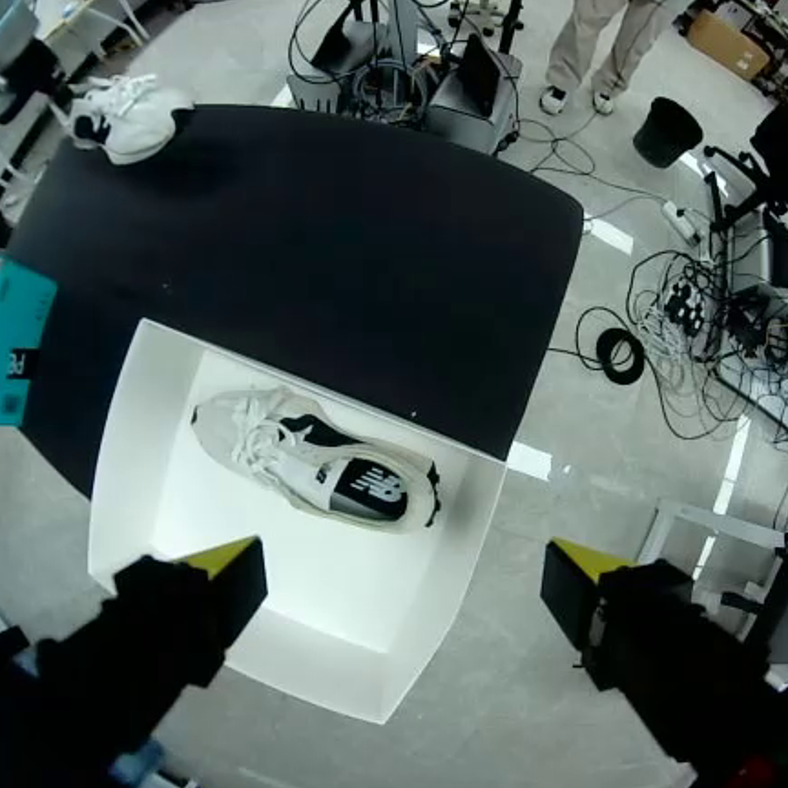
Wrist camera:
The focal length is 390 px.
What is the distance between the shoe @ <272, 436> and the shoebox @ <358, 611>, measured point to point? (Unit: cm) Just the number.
25.1

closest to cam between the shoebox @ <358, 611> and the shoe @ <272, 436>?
shoe

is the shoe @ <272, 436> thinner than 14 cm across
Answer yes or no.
yes

